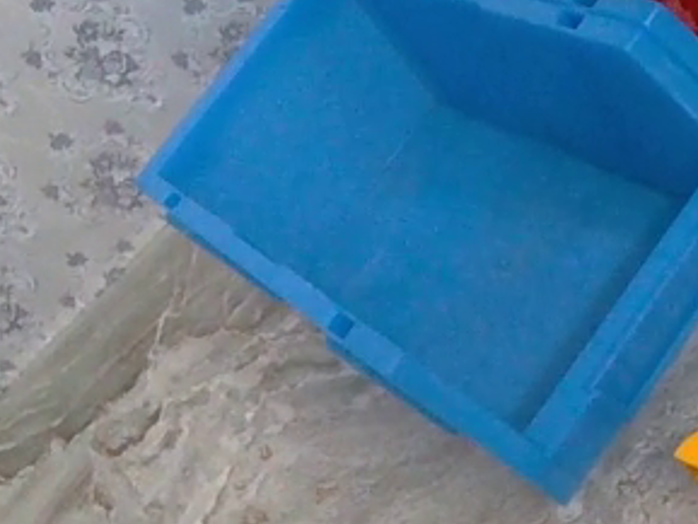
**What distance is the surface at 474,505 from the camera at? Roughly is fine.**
40 centimeters.

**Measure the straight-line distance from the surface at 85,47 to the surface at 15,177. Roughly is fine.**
9 centimeters.

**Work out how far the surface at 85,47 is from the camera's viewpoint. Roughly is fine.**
58 centimeters.

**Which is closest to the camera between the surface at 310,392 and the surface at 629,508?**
The surface at 629,508.

